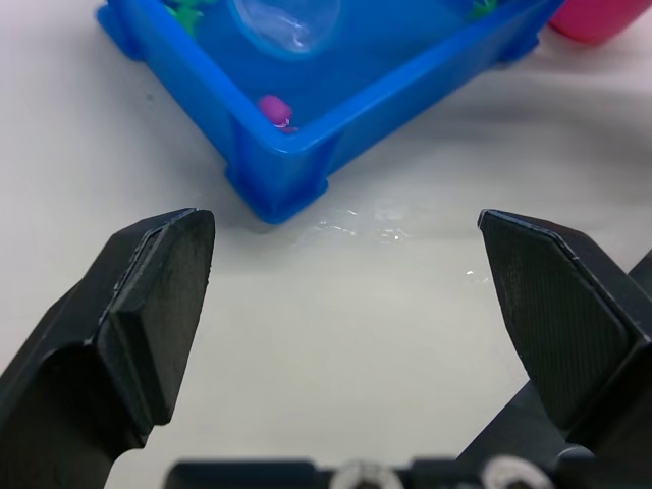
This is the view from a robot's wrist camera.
Question: How far is it from the spot at pixel (192, 333) over to the spot at pixel (539, 362)?
A. 67 mm
B. 34 mm
Answer: A. 67 mm

Question: i need the depth for the spot at pixel (308, 141)
A. 97 mm
B. 175 mm
Answer: B. 175 mm

Question: Is the gap between the camera and the spot at pixel (539, 362) smaller than 30 mm?
A. No
B. Yes
Answer: A. No

